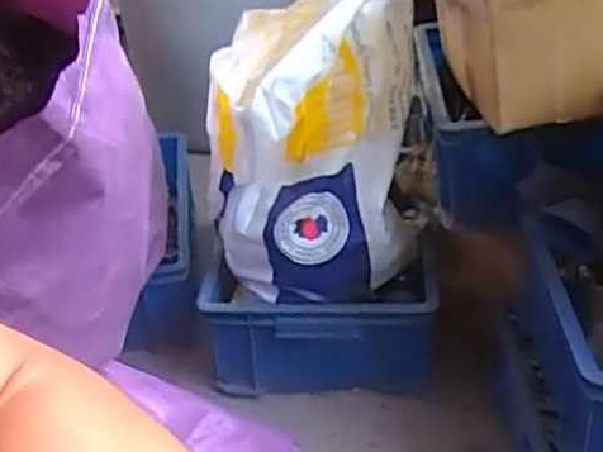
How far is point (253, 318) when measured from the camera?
1.014 metres

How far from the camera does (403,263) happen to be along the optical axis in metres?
1.079

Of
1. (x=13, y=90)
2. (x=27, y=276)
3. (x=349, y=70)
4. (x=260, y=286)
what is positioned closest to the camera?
(x=27, y=276)

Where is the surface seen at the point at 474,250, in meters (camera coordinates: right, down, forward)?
(0.216, 0.030, 1.047)

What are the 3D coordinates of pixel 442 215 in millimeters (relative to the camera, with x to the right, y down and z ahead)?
(175, -12, 1037)

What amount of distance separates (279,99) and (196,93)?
620 millimetres

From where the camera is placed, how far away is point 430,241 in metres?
1.114

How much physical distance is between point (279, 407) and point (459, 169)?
1.203 ft

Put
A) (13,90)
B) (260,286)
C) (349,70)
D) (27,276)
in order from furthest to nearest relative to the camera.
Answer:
(260,286) → (349,70) → (13,90) → (27,276)

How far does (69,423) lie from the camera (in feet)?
1.028

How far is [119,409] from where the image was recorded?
1.096ft

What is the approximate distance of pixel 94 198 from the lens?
60.9 cm

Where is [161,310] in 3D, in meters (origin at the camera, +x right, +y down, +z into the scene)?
(-0.189, 0.115, 1.125)

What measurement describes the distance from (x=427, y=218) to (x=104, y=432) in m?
0.828

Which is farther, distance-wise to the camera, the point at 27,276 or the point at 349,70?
the point at 349,70

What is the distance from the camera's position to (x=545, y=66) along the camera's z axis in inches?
34.55

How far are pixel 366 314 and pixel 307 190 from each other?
16.6 cm

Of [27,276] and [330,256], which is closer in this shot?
[27,276]

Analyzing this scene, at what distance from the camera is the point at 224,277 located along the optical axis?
1086mm

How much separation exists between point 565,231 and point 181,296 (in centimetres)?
51.4

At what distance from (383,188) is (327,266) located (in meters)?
0.113

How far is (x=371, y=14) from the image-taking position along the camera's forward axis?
3.101 ft

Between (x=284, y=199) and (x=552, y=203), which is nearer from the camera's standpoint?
(x=552, y=203)
